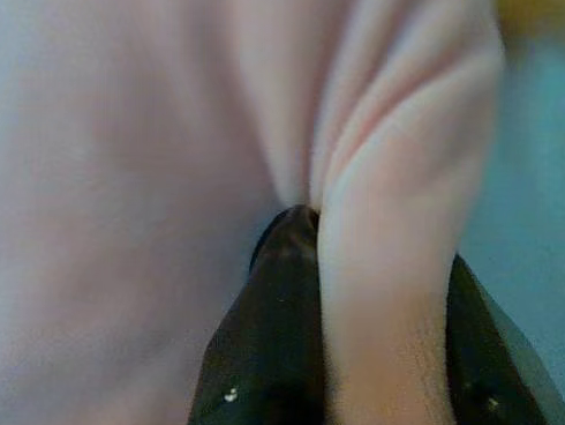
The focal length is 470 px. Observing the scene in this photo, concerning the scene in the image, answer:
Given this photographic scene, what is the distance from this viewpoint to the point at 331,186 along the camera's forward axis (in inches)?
3.17

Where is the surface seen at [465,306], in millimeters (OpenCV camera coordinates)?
(26, 13, 64)

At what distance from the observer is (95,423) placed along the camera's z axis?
0.283 ft

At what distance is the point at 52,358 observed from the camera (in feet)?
0.286

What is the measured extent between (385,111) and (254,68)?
28 millimetres

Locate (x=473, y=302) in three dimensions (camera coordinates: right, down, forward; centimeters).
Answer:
(2.7, 1.3, 6.5)

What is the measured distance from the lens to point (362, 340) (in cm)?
6.2

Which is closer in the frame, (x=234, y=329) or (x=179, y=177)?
(x=234, y=329)

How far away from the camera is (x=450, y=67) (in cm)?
8.0

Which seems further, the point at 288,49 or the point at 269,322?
the point at 288,49

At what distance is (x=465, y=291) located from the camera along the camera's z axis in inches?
2.59

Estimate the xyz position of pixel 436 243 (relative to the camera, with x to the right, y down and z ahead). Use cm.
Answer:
(2.3, 0.5, 6.8)

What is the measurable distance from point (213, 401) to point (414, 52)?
6.4cm

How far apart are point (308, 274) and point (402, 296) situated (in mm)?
14

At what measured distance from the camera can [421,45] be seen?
8.0cm

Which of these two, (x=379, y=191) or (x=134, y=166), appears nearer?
(x=379, y=191)

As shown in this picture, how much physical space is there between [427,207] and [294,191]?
3.0 cm

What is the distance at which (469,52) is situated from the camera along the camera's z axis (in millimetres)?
81

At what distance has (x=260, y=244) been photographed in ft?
0.310

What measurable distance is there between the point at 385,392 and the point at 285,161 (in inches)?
1.90

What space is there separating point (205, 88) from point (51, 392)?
2.45 inches
